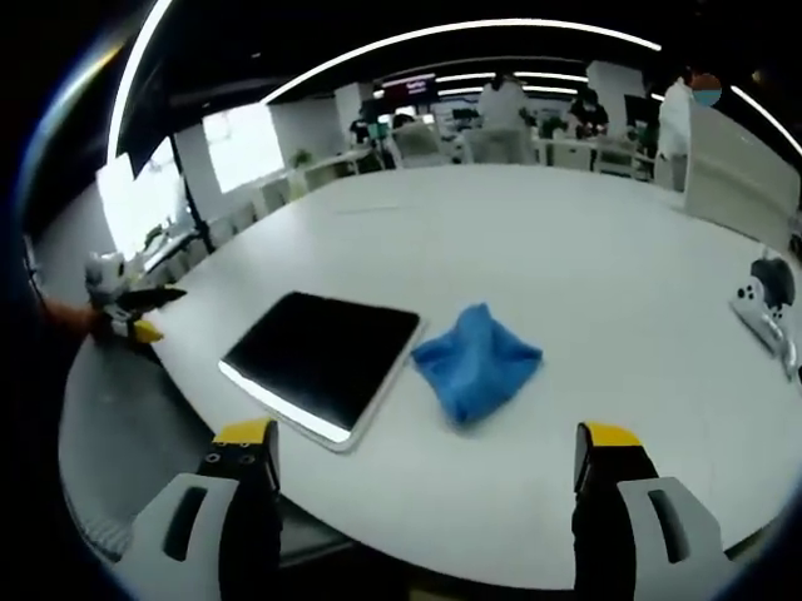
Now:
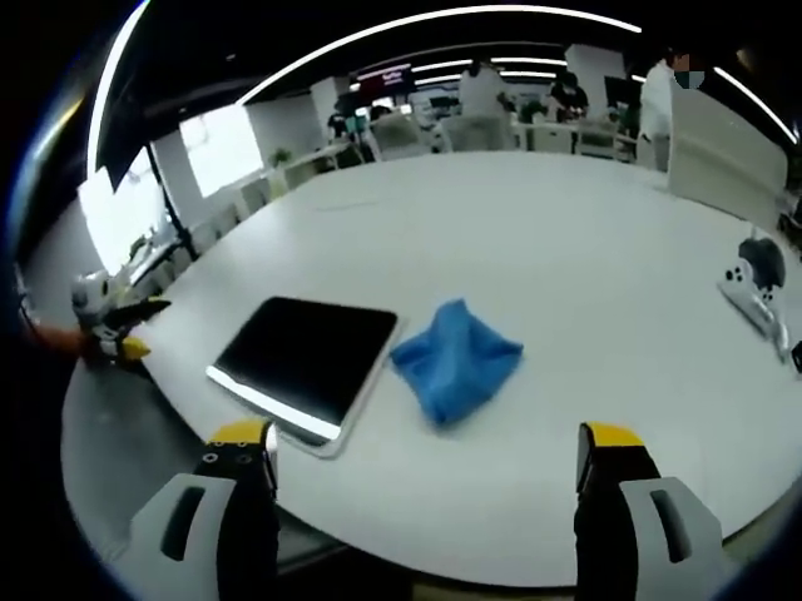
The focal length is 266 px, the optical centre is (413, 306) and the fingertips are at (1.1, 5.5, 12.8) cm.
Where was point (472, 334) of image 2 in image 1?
[494, 337]
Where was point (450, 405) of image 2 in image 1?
[472, 403]
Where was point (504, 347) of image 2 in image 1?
[524, 351]
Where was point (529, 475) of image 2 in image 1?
[544, 477]
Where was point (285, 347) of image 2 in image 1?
[301, 343]
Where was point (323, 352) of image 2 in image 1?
[342, 349]
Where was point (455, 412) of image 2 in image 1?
[476, 411]
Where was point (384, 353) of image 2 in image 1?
[405, 352]
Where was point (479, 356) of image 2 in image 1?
[501, 358]
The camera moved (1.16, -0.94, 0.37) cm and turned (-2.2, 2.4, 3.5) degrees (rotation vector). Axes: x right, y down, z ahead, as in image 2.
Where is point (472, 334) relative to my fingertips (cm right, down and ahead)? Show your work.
In image 1: (494, 337)
Lens distortion: small
Without the rotation = (494, 337) rotated by (2.2, -2.4, -3.5) degrees = (483, 322)
Disparity in y = 322 - 334 = -12 px
Pixels from centre = 322 - 306 = 16 px
Depth = (focal length * move down - pixels from centre * move ahead) / disparity = (266 * (-0.94) - 16 * 0.37) / (-12) = (-250.04 - 5.92) / (-12) = -255.96 / (-12) = 21.3 cm
Right of the camera ≈ 4.9 cm
Down from the camera ≈ 2.3 cm
From the fingertips = (right, down, depth) - fingertips = (4.9, 2.3, 21.3) - (1.1, 5.5, 12.8) = (3.8, -3.2, 8.5) cm
Between the fingers? no
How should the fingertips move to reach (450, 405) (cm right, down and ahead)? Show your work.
In image 1: (472, 403)
Lens distortion: too large to triangulate
Estimated depth ≈ 17.0 cm
Right of the camera ≈ 2.5 cm
Down from the camera ≈ 6.7 cm
From the fingertips = (right, down, depth) - fingertips = (2.5, 6.7, 17.0) - (1.1, 5.5, 12.8) = (1.4, 1.2, 4.2) cm
Between the fingers? no
